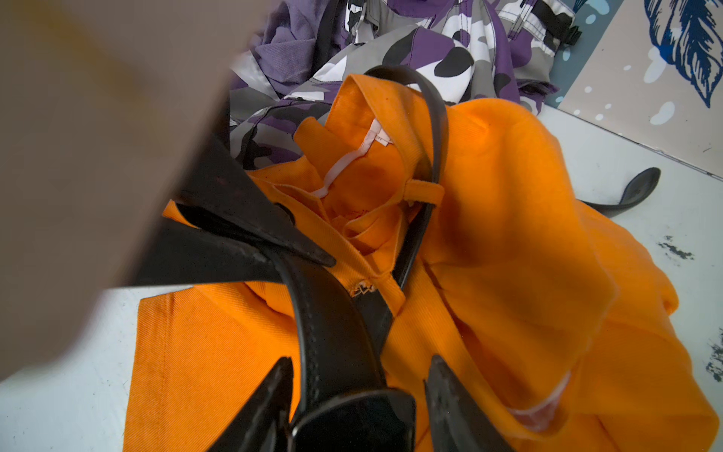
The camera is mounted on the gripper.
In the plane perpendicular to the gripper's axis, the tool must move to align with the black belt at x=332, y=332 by 0.01 metres left and 0.02 metres up.
